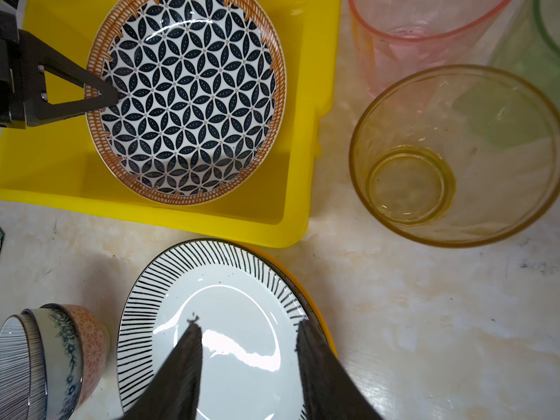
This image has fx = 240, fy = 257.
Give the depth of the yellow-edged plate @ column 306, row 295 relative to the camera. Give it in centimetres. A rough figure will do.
The depth is 19 centimetres.

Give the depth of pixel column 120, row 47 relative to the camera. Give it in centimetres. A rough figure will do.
The depth is 22 centimetres.

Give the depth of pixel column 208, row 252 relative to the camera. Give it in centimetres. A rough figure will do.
The depth is 21 centimetres.

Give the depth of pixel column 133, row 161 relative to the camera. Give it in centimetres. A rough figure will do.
The depth is 24 centimetres.

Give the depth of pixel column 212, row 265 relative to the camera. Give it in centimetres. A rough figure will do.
The depth is 23 centimetres.

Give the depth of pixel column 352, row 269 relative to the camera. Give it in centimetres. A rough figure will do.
The depth is 22 centimetres.

